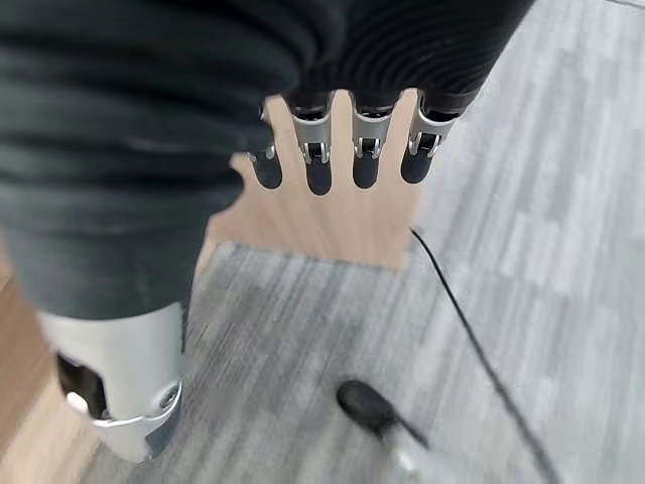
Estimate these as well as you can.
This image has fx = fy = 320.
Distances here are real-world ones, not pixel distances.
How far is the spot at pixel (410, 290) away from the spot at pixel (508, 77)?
approximately 62 centimetres
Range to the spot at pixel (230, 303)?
approximately 65 centimetres
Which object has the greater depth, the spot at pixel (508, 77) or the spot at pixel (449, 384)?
the spot at pixel (508, 77)
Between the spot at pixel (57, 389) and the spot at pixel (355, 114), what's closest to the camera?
the spot at pixel (355, 114)
